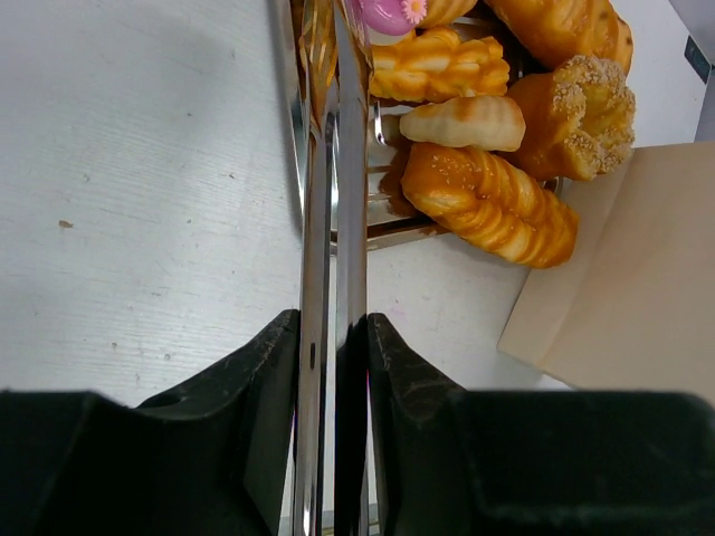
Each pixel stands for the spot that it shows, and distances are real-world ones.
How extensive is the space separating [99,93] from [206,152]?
0.068 metres

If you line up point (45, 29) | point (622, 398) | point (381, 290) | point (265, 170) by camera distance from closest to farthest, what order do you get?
point (622, 398) < point (45, 29) < point (265, 170) < point (381, 290)

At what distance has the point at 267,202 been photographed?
32.5 cm

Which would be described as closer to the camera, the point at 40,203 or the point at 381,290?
the point at 40,203

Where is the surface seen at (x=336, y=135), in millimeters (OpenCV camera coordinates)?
(-4, -50, 159)

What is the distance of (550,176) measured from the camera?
44.1 centimetres

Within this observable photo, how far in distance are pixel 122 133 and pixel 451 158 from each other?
0.808ft

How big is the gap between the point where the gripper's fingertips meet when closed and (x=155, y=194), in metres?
0.190

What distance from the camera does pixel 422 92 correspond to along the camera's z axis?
1.184 ft

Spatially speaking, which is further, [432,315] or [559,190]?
[559,190]

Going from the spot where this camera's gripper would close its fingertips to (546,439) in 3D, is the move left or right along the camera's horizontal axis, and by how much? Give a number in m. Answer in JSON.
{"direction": "right", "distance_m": 0.020}

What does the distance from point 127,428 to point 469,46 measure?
1.367ft

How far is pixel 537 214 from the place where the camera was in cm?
44.1

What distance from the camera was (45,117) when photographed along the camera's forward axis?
0.244 meters

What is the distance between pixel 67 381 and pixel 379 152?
0.283 metres

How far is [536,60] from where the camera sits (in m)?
0.466

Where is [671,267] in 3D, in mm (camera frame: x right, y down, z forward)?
(292, -4, 392)

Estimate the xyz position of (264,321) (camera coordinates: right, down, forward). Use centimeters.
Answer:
(-6.5, 3.8, 33.7)

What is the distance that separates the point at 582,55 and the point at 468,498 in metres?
0.501

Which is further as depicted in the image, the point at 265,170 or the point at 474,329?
the point at 474,329

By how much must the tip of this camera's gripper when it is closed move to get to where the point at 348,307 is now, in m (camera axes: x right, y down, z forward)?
(0.005, -0.005, -0.010)

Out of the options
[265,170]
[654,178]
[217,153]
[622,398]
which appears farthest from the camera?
[654,178]

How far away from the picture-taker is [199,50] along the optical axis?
28.3cm

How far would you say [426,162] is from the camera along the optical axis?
1.189 ft

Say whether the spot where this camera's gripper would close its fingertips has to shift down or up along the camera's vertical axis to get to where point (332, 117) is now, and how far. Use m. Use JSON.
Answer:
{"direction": "up", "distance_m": 0.073}

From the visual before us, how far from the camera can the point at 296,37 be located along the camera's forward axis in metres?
0.305

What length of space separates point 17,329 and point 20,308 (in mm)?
12
